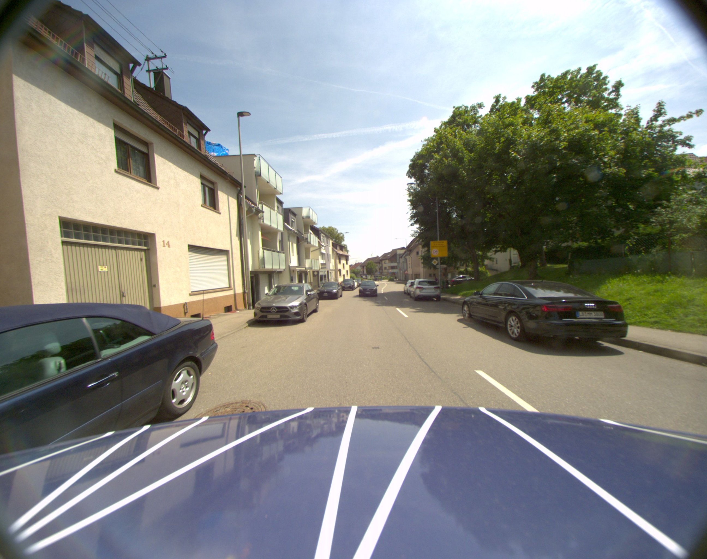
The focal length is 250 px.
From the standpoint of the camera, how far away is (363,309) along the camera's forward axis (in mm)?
14036

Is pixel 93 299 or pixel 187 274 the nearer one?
pixel 93 299

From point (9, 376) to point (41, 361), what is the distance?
169 millimetres

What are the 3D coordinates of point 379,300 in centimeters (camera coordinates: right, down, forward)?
(190, 145, 1962)

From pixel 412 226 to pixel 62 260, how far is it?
2712 centimetres

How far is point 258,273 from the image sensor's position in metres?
16.4

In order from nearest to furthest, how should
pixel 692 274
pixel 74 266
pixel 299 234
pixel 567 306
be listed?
1. pixel 567 306
2. pixel 74 266
3. pixel 692 274
4. pixel 299 234

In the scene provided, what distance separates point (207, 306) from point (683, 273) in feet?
54.9

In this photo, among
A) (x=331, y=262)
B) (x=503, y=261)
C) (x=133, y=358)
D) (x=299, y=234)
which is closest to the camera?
(x=133, y=358)

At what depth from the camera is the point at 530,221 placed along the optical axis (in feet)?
53.9

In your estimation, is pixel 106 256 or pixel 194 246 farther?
pixel 194 246

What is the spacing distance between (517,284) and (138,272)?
69.4 feet

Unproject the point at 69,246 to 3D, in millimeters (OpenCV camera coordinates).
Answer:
(-6632, -831, 5762)

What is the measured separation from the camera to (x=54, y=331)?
6.64 ft

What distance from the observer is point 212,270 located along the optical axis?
11064 millimetres

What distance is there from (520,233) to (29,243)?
823 inches

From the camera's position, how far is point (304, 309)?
30.1 ft

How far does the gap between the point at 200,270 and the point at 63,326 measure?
29.6ft

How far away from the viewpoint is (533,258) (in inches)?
681

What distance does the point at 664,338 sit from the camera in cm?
584

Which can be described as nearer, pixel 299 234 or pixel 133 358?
pixel 133 358

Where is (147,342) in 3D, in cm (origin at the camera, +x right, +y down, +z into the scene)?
(-226, 65, 270)

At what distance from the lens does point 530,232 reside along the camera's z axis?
1714 centimetres
